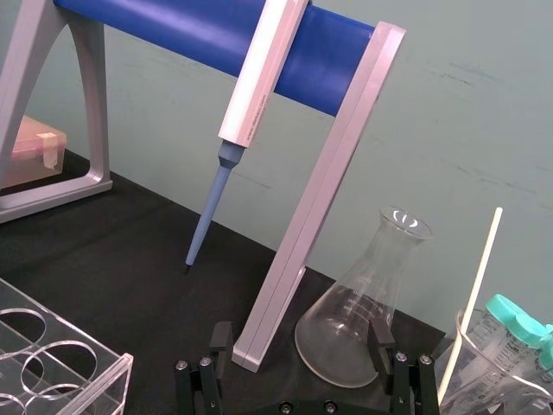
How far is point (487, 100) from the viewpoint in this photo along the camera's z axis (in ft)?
1.714

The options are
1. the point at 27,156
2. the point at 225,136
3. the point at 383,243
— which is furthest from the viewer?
the point at 27,156

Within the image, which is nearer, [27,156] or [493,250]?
[27,156]

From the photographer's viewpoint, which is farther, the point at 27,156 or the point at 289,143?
the point at 289,143

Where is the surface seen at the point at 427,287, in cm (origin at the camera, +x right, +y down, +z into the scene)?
(28.0, 14.2, 64.4)

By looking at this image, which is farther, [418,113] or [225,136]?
[418,113]

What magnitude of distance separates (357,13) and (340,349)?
525mm

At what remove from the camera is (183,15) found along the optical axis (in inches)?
10.30

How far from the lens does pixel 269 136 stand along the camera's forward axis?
67.1cm

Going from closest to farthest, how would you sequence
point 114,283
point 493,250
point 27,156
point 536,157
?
point 114,283 < point 27,156 < point 536,157 < point 493,250

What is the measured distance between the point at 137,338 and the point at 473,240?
0.555 meters

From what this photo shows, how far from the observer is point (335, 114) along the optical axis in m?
0.255

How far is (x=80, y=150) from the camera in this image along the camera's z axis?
0.865 metres

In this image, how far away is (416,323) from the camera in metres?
0.401

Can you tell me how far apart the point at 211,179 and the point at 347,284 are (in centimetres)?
54.4

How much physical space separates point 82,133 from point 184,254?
65.1 cm

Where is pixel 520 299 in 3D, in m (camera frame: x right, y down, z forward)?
(0.422, 0.152, 0.592)

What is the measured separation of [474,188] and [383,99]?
0.699 ft

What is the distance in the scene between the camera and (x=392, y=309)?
10.64 inches

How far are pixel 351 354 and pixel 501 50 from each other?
1.645 feet

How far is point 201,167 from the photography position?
757 millimetres

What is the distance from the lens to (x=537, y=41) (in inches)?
18.97

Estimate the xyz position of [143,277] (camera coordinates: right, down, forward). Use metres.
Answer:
(-0.133, 0.063, 0.331)
